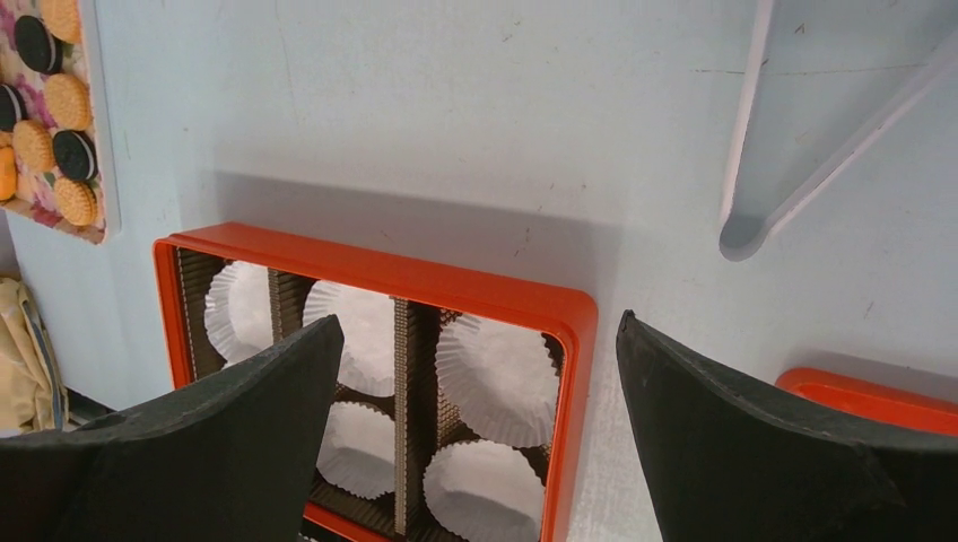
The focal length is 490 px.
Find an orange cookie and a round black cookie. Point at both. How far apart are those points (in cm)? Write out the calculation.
Orange cookie: at (64, 90), depth ≈ 42.5 cm
Round black cookie: at (75, 153), depth ≈ 44.2 cm
Difference across the image ≈ 5.1 cm
Depth difference = 44.2 − 42.5 = 1.7 cm
Distance = √(difference across the image² + depth difference²) = √(5.1² + 1.7²) = 5.4 cm
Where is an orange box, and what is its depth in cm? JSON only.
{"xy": [543, 307], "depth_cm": 26.0}
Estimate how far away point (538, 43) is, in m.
0.262
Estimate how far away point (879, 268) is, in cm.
22.4
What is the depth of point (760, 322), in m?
0.252
